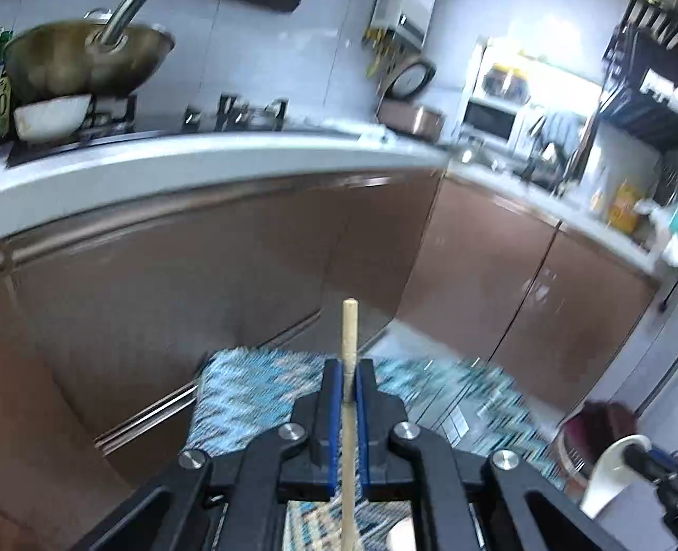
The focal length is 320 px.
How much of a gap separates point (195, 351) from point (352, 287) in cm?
47.8

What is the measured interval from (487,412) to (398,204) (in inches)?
22.70

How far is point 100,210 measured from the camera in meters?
0.250

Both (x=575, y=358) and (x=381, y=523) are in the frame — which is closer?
(x=381, y=523)

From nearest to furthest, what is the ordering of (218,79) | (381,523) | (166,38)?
(381,523)
(166,38)
(218,79)

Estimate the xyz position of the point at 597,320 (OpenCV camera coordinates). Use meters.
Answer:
(0.910, 0.153, 0.853)

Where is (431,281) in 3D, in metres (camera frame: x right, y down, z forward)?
(0.359, 0.021, 1.210)

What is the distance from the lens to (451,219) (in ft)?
3.585

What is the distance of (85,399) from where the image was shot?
302 mm

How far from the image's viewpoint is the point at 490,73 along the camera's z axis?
1.231 m

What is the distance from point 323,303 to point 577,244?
0.842 meters

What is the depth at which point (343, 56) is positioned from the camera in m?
1.143

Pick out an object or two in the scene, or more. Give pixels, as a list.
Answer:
- thin bamboo chopstick (349, 335)

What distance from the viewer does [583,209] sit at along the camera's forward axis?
1.168 metres

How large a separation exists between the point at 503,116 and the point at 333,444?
5.405 ft

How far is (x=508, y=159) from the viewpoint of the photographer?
51.87 inches

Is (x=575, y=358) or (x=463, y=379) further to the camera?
(x=575, y=358)

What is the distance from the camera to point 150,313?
362 millimetres
